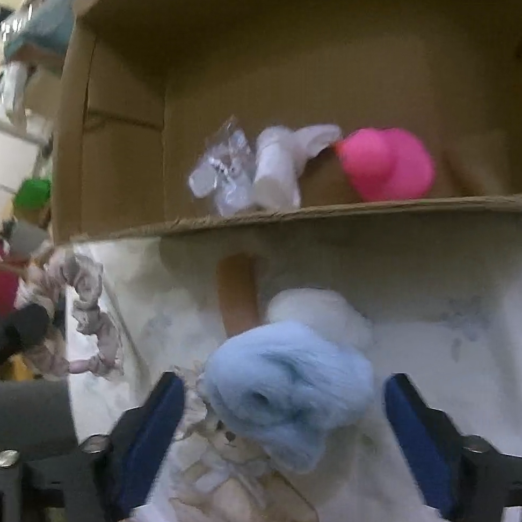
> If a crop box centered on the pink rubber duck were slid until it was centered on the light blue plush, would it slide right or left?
Left
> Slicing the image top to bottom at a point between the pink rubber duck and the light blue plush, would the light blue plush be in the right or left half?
Left
